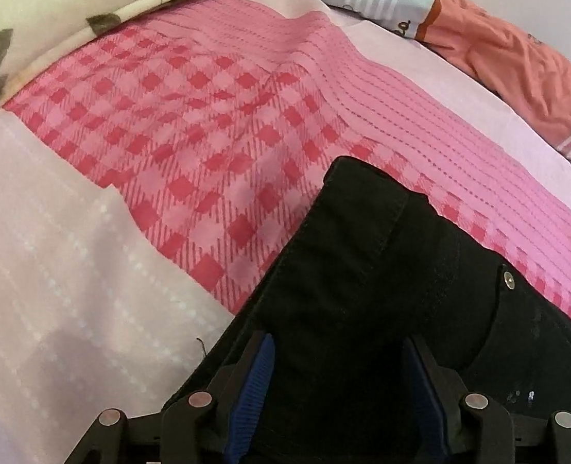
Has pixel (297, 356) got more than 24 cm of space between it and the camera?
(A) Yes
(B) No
B
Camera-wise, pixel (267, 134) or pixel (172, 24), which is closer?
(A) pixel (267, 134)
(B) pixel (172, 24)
A
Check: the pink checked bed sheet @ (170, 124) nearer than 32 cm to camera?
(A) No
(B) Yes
B
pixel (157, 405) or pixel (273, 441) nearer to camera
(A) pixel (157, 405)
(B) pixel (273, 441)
B
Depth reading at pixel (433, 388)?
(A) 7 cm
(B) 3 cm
A
